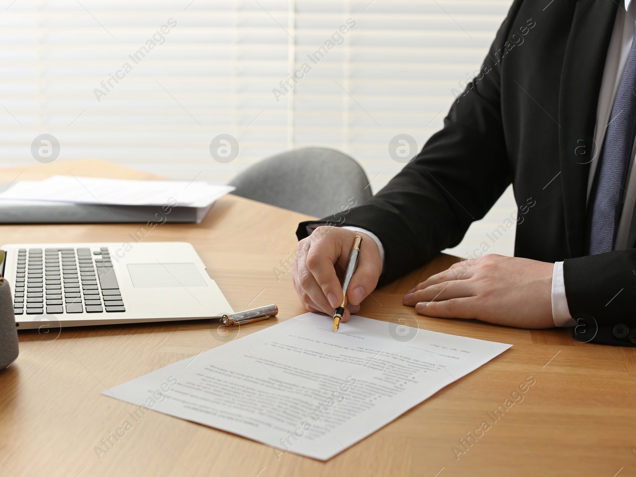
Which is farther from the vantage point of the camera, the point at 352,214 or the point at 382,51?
the point at 382,51

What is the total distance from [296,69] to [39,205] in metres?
1.58

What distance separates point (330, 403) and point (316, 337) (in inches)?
7.0

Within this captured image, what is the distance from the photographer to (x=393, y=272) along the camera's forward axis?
39.6 inches

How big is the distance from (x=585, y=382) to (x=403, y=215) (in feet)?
1.59

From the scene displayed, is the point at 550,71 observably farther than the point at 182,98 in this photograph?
No

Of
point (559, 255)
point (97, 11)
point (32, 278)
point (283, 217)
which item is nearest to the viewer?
point (32, 278)

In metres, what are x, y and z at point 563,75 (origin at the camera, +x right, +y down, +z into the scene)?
(0.48, -0.32, 1.12)

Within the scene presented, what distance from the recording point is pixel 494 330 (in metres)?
0.83

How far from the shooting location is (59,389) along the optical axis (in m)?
0.63

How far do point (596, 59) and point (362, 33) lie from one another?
68.0 inches

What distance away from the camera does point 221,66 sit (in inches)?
107

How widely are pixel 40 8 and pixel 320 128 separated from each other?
4.64ft

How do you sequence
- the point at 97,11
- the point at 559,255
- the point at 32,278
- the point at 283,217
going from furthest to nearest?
the point at 97,11 > the point at 283,217 > the point at 559,255 > the point at 32,278

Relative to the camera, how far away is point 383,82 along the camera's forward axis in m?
2.71

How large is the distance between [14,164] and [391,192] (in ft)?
8.03

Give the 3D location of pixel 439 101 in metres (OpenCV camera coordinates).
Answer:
(0.57, -0.64, 2.71)

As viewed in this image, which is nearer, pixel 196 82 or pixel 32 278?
pixel 32 278

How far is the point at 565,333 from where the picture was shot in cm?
82

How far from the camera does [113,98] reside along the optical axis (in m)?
2.77

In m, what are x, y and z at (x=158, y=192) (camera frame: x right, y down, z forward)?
(-0.43, -0.12, 1.57)

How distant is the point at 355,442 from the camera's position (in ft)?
1.77

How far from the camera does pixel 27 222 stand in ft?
4.54
